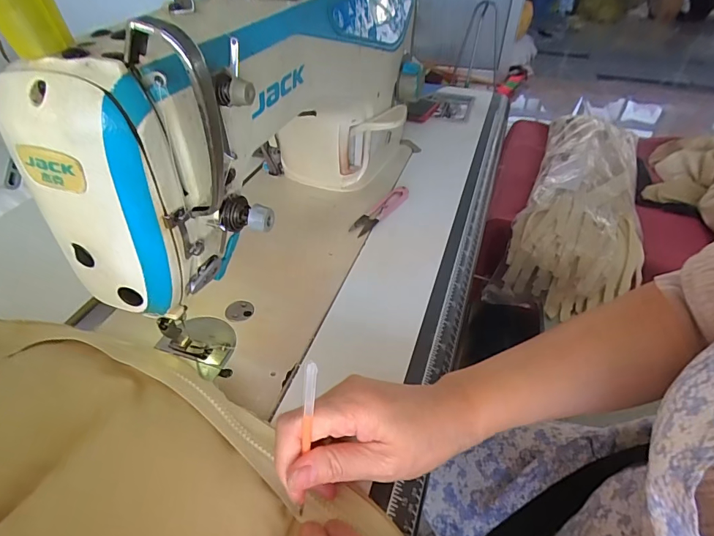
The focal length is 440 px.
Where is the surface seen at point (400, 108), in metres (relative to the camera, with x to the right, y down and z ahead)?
(0.048, -0.174, 0.477)

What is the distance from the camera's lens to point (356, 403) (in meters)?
0.24

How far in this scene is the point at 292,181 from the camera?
55.1 cm

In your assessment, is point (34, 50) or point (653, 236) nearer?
point (34, 50)

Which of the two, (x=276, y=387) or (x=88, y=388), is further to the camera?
(x=276, y=387)

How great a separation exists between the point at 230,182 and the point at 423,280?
0.20 meters

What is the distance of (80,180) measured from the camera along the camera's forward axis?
8.52 inches

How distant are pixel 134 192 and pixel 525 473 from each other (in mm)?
414

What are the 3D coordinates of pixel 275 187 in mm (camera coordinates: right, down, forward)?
(-102, -101, 545)

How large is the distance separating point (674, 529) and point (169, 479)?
0.25 m

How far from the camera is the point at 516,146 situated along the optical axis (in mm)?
993

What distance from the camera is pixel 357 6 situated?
0.40 m

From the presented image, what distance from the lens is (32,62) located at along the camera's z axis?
206mm

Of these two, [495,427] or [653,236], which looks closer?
[495,427]

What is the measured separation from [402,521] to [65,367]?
0.24 m

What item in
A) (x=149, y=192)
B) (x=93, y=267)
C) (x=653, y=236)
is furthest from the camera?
(x=653, y=236)

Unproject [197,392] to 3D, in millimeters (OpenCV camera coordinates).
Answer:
(-105, 83, 288)

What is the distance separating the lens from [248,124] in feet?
0.95

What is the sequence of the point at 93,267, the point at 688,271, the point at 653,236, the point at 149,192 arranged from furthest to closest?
the point at 653,236
the point at 688,271
the point at 93,267
the point at 149,192

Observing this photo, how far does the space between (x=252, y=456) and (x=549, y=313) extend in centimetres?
62.0

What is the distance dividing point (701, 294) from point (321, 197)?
374 mm

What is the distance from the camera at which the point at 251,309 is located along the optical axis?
1.277ft

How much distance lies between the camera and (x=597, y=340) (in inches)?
12.04
